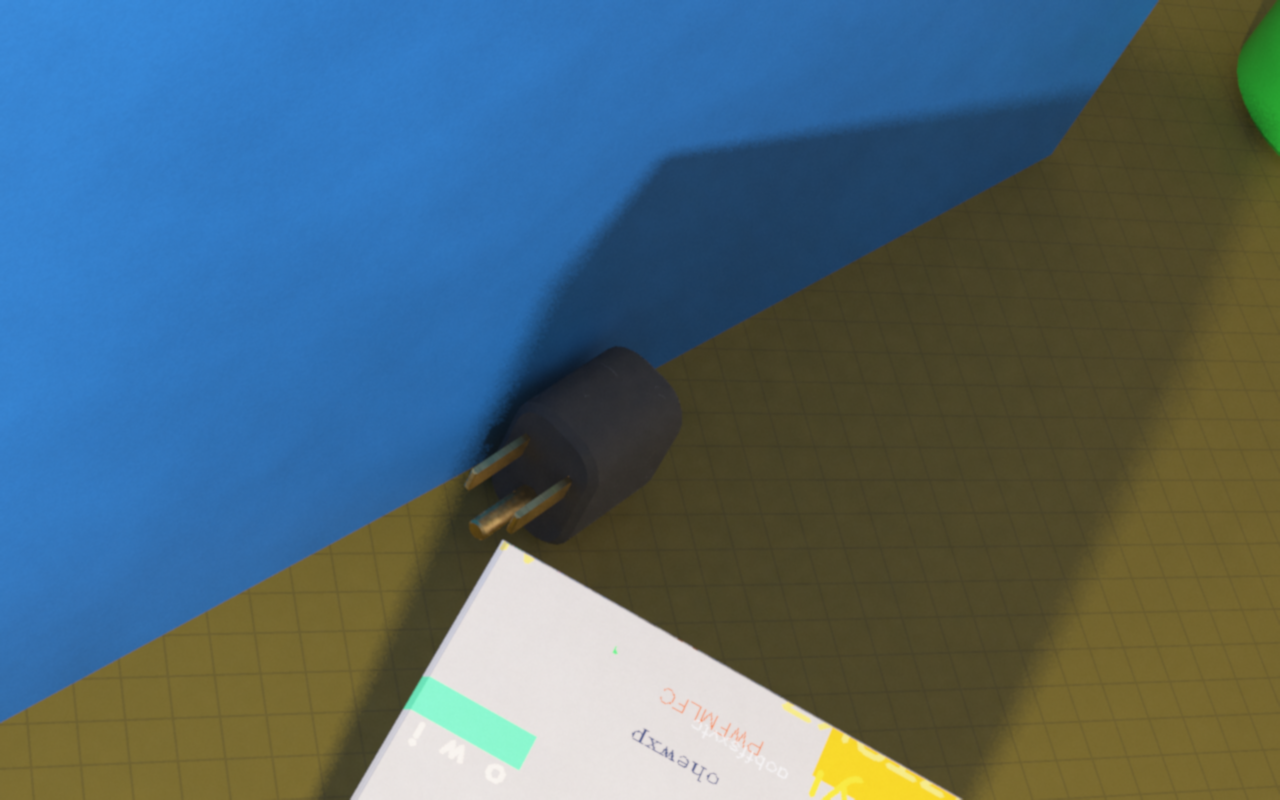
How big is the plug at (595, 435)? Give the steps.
Real size: about 5.1 cm
Endpoints: (469, 526), (668, 384)
Apparent size = sqrt((668 - 469)^2 + (526 - 384)^2) = 244 px
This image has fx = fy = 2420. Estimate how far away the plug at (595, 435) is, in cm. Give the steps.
Distance from the camera = focal length * real size / apparent size = 2420 * 5.1 / 244 = 50.6 cm
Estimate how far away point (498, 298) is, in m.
0.46
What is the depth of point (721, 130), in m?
0.47
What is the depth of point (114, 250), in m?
0.34
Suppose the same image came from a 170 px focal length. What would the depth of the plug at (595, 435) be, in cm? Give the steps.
Distance from the camera = focal length * real size / apparent size = 170 * 5.1 / 244 = 3.6 cm
